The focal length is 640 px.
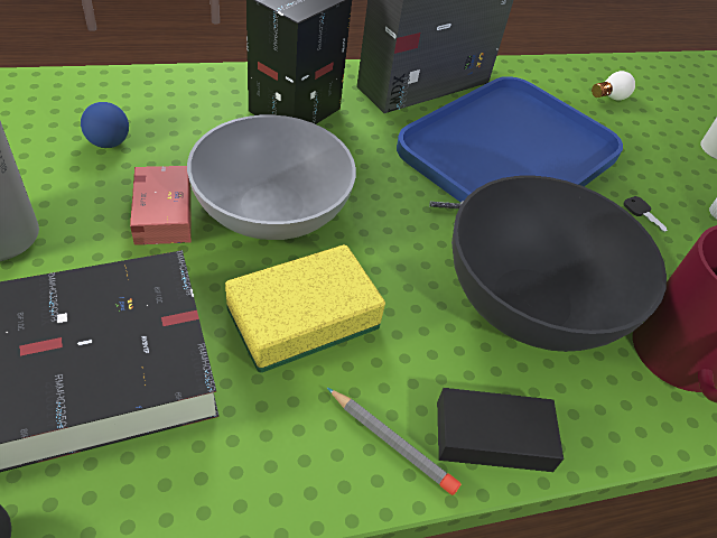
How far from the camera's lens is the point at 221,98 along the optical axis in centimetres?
69.1

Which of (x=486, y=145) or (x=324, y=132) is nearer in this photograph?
(x=324, y=132)

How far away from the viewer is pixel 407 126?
2.203 feet

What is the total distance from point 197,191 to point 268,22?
18.2cm

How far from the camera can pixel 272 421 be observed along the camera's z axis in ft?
1.472

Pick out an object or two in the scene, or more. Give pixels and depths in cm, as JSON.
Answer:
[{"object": "key", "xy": [642, 211], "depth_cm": 64.1}, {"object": "box", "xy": [160, 205], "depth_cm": 54.1}, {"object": "tray", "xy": [506, 139], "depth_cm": 69.5}]

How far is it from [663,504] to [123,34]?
191.4cm

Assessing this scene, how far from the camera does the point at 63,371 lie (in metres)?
0.417

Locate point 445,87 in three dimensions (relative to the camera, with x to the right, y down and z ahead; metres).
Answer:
(0.099, -0.207, 0.732)

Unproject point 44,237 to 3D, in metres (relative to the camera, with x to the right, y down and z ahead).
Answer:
(-0.263, -0.027, 0.535)

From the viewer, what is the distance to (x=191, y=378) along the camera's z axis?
425mm

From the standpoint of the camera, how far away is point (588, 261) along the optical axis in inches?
22.04

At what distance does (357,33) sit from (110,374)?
1.944 m

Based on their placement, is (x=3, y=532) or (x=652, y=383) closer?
(x=3, y=532)

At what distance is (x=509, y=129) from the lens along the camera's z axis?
70.8 centimetres

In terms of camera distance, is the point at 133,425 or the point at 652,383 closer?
the point at 133,425

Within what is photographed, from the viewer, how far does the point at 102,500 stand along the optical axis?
40.1 cm

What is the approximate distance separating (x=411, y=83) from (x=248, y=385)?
39.2 centimetres
